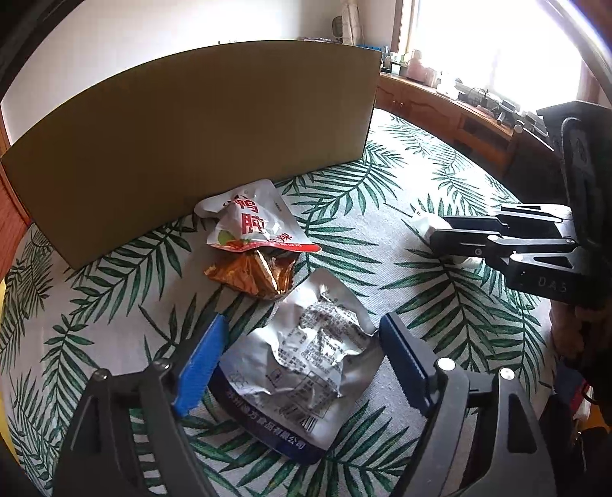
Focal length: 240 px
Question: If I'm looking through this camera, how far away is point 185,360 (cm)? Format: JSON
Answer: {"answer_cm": 7.1}

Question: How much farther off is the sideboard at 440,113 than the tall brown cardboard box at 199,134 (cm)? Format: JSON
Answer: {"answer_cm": 79.1}

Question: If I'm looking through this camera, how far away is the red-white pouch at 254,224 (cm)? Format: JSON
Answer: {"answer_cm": 14.6}

